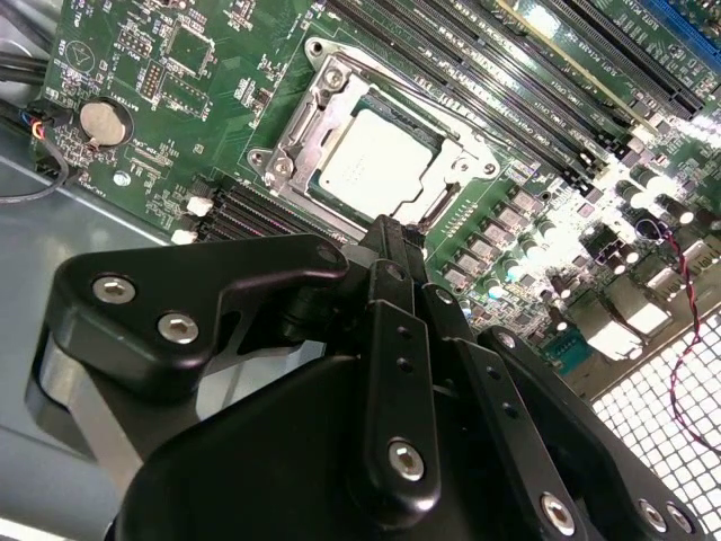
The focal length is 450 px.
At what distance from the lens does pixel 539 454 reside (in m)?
0.076

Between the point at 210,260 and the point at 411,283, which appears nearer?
the point at 210,260

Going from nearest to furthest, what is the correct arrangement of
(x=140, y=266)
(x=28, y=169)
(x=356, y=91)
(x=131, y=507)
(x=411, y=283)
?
(x=131, y=507) < (x=140, y=266) < (x=411, y=283) < (x=356, y=91) < (x=28, y=169)

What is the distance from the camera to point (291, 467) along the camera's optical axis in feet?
0.207

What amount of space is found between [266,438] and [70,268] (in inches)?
1.64

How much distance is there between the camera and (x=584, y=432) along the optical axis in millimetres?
94

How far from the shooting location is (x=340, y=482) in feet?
0.210

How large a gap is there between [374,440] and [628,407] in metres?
0.205

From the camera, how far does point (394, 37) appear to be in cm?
17.9

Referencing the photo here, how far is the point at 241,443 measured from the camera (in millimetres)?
63

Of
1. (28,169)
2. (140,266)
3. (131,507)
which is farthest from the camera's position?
(28,169)

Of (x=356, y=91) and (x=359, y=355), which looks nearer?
(x=359, y=355)

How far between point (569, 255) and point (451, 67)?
115 millimetres

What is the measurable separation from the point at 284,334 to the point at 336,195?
0.381 ft

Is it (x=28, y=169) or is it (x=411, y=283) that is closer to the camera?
(x=411, y=283)

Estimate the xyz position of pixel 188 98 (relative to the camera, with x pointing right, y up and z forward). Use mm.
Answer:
(-76, 76, 198)

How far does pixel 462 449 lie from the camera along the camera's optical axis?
80 millimetres

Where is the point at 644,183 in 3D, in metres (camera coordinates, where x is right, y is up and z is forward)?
(0.132, 0.039, 0.203)

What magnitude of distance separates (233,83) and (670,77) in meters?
0.182

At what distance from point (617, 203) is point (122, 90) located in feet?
0.781

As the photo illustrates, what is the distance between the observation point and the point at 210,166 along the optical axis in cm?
21.4

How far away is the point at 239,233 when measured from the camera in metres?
0.230

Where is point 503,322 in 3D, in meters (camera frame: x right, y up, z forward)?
(0.083, -0.031, 0.256)
